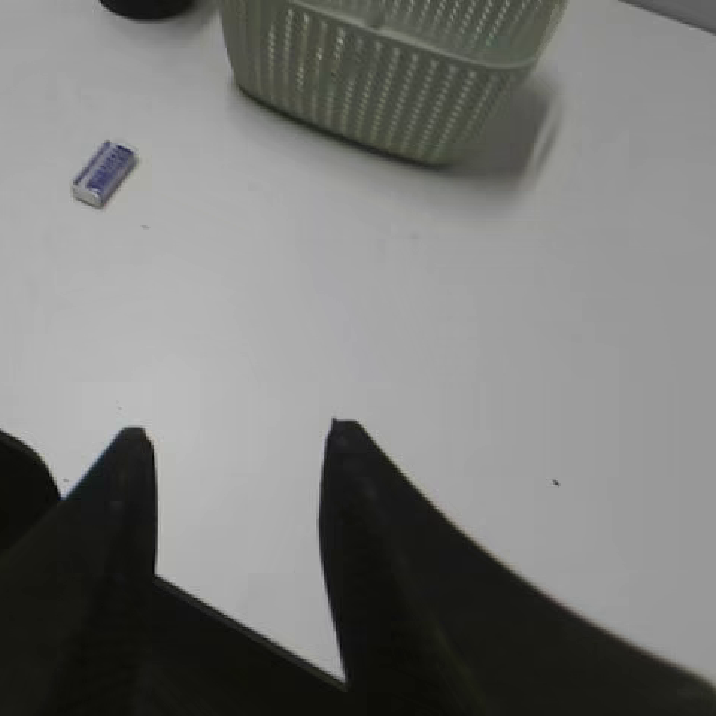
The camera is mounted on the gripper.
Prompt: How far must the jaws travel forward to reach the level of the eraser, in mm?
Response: roughly 355 millimeters

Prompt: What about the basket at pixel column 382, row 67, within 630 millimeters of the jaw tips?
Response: yep

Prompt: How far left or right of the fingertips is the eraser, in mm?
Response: 78 millimeters left

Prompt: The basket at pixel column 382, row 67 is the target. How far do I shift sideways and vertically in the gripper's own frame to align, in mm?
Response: 86 millimeters right, 36 millimeters up

